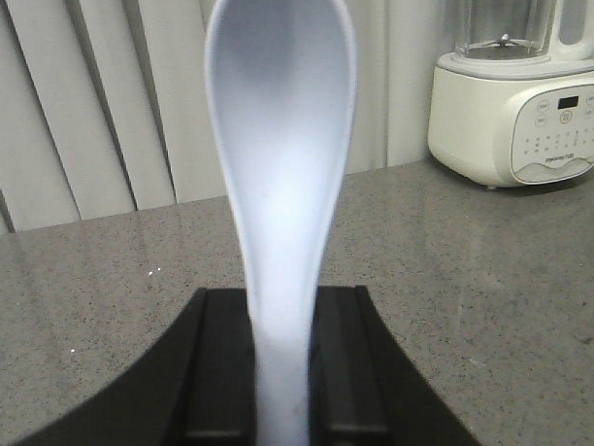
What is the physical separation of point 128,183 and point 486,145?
0.52 meters

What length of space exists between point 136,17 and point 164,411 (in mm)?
656

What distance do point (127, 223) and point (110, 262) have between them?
105 millimetres

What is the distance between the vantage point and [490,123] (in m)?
0.65

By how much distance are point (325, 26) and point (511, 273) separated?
494mm

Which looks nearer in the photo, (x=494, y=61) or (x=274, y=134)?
(x=274, y=134)

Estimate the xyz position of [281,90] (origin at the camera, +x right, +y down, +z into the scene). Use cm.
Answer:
(-0.4, -3.3, 11.9)

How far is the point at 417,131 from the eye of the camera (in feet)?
2.62

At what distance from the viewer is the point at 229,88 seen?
0.12 meters

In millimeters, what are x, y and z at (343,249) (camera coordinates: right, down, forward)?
(57, 33, 607)

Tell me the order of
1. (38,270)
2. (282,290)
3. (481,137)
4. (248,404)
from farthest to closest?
(481,137), (38,270), (282,290), (248,404)

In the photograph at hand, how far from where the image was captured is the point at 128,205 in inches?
28.70

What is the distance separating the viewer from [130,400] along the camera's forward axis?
0.234 feet

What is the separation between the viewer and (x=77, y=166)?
0.68 metres

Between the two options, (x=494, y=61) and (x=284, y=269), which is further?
(x=494, y=61)

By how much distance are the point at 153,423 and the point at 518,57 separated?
0.71 metres

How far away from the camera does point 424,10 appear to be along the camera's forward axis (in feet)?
2.33

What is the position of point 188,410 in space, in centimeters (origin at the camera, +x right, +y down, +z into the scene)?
(-1.7, 2.9, 7.6)

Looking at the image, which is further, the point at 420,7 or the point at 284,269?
the point at 420,7

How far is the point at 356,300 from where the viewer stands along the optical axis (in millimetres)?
108

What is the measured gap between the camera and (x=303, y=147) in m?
0.12

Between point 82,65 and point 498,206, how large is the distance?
58.8 cm

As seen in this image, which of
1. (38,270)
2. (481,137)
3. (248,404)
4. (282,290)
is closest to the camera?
(248,404)
